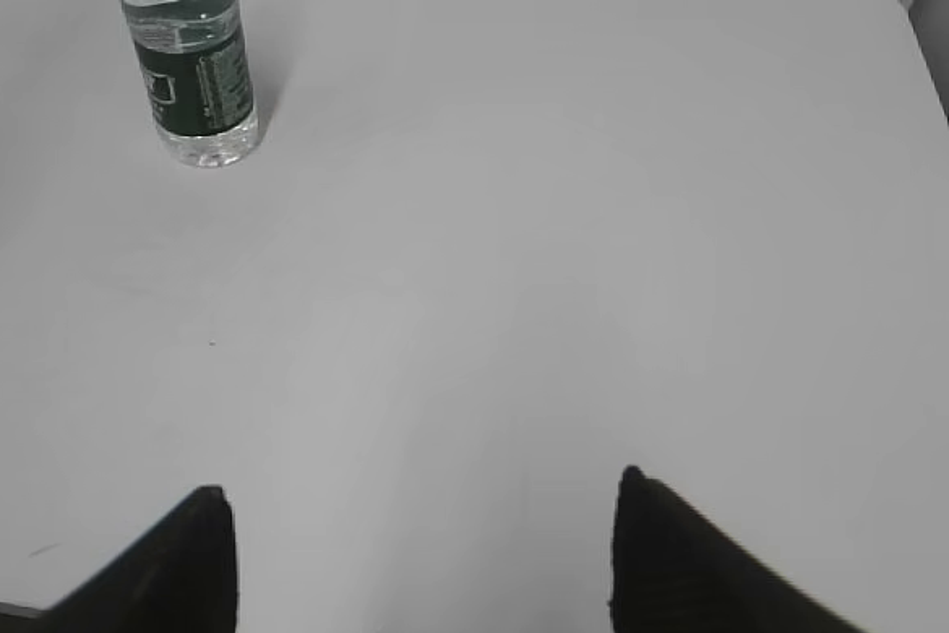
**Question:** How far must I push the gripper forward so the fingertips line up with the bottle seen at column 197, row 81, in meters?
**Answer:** 0.338m

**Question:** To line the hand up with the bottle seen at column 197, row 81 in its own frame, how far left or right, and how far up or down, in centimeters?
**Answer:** left: 11.1cm, up: 3.3cm

